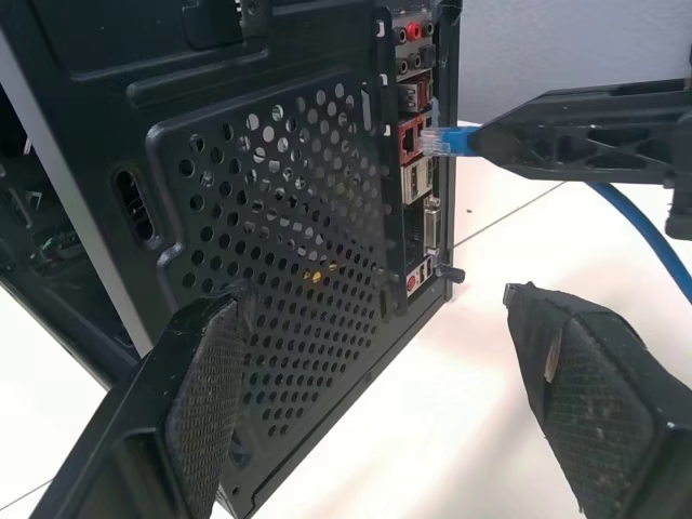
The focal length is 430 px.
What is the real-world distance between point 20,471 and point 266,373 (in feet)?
0.554

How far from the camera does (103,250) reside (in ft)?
0.367

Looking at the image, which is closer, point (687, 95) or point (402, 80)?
point (687, 95)

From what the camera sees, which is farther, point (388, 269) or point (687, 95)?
point (388, 269)

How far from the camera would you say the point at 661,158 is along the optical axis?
0.119 meters

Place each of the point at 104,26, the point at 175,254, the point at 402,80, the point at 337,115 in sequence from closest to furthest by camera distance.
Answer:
the point at 104,26 → the point at 175,254 → the point at 337,115 → the point at 402,80

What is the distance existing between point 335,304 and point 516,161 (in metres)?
0.094

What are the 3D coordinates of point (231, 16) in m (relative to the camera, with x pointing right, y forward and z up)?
(-0.032, 0.120, 0.070)

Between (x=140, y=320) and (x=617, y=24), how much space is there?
63.8cm

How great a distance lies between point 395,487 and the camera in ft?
0.632

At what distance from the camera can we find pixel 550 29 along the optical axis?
1.874 ft

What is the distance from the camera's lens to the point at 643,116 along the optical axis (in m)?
0.117

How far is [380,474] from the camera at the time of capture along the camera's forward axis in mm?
198

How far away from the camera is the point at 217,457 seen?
7.6 centimetres

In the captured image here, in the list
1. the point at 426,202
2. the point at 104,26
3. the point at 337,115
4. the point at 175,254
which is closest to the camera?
the point at 104,26

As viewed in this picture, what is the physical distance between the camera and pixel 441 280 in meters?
0.282

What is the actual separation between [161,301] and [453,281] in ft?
0.666

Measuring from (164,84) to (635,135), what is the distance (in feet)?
0.431

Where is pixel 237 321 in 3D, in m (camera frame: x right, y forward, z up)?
(-0.024, 0.095, -0.014)

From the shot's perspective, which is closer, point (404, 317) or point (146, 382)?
point (146, 382)

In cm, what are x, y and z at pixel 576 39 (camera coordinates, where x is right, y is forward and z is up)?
(30.6, 55.4, 29.4)

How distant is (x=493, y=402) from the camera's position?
0.223 metres

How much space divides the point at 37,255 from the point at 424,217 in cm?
34.5
